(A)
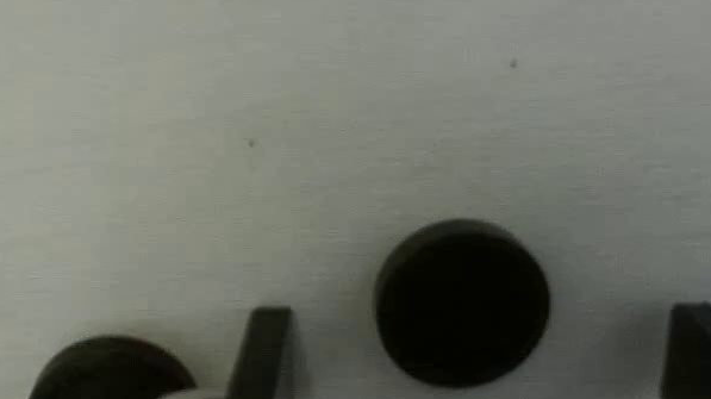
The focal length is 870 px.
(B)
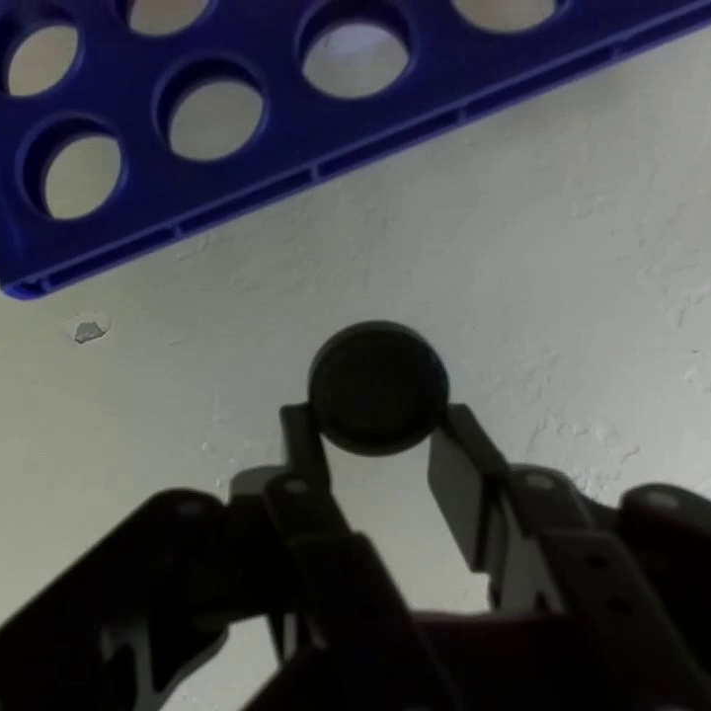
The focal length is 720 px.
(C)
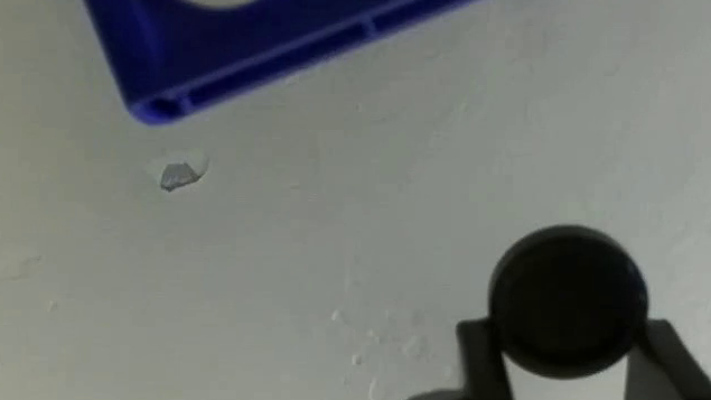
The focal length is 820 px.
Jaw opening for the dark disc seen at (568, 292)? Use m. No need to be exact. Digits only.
0.03

